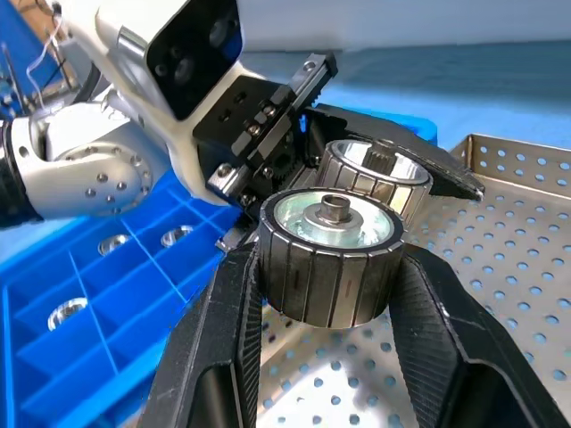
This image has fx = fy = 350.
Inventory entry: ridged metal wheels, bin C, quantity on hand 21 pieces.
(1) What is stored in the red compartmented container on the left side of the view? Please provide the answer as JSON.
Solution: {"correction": "The compartmented container on the left is blue, not red.", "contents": "A few small, round, shiny metal pieces"}
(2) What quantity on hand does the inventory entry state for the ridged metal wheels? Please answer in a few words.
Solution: 21 pieces
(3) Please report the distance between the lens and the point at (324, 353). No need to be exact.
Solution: About 22 cm
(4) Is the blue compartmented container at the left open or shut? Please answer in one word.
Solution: Open
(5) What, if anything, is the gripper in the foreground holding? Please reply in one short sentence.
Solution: It is holding a round, ridged metal part between its two black fingers.
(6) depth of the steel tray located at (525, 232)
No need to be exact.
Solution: About 25 cm
